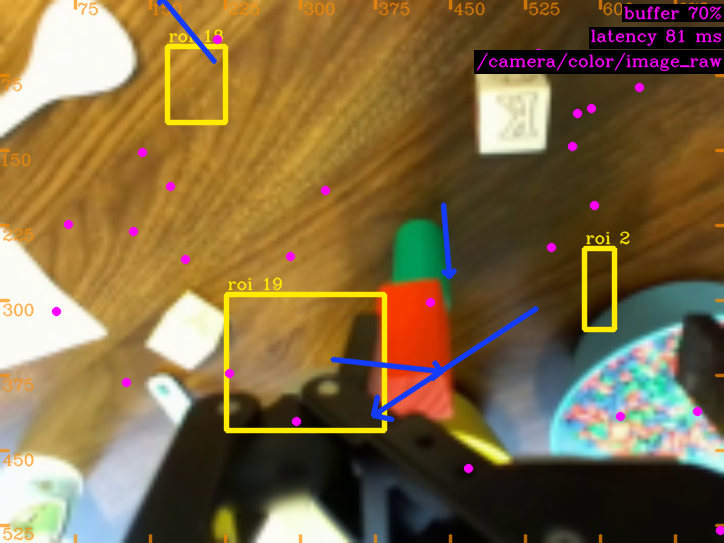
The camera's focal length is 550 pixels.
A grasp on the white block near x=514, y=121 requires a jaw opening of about 1.2 inches.
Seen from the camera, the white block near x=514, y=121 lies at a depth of 9.6 inches.
